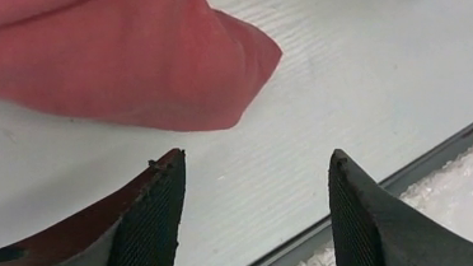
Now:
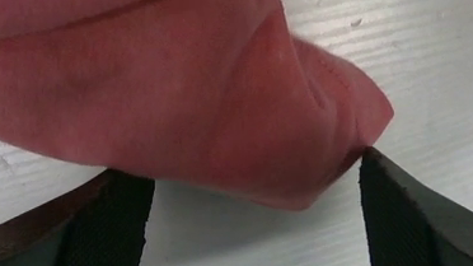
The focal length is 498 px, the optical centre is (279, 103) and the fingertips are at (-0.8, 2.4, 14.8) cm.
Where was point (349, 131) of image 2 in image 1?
[255, 64]
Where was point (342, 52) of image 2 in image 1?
[240, 16]
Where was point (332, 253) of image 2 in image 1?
[260, 166]
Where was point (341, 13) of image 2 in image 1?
out of view
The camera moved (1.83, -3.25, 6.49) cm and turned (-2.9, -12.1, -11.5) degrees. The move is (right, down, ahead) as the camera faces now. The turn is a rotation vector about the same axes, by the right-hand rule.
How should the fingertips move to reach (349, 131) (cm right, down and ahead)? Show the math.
In image 1: (255, 64)
Lens distortion: small
With the camera's turn undone = (255, 64) rotated by (2.9, 12.1, 11.5) degrees = (371, 44)
Shift in y = 44 - 131 = -87 px
Pixels from centre = 44 - 103 = -59 px
Depth = (focal length * move down - pixels from centre * move ahead) / shift = (498 * (-3.25) - (-59) * 6.49) / (-87) = (-1618.5 - (-382.91)) / (-87) = -1235.59 / (-87) = 14.2 cm
Right of the camera = (x - centre x) * depth / focal length = (349 - 279) * 14.2 / 498 = 2.0 cm
Down from the camera = (y - centre y) * depth / focal length = (131 - 103) * 14.2 / 498 = 0.8 cm
From the fingertips = (right, down, depth) - fingertips = (2.0, 0.8, 14.2) - (-0.8, 2.4, 14.8) = (2.8, -1.6, -0.6) cm
Between the fingers? maybe
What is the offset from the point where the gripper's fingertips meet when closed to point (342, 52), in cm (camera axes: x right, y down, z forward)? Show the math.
In image 1: (240, 16)
Lens distortion: small
With the camera's turn undone = (240, 16) rotated by (2.9, 12.1, 11.5) degrees = (366, -7)
Shift in y = -7 - 52 = -59 px
Pixels from centre = -7 - 103 = -110 px
Depth = (focal length * move down - pixels from centre * move ahead) / shift = (498 * (-3.25) - (-110) * 6.49) / (-59) = (-1618.5 - (-713.9)) / (-59) = -904.6 / (-59) = 15.3 cm
Right of the camera = (x - centre x) * depth / focal length = (342 - 279) * 15.3 / 498 = 1.9 cm
Down from the camera = (y - centre y) * depth / focal length = (52 - 103) * 15.3 / 498 = -1.6 cm
From the fingertips = (right, down, depth) - fingertips = (1.9, -1.6, 15.3) - (-0.8, 2.4, 14.8) = (2.7, -4.0, 0.5) cm
Between the fingers? no
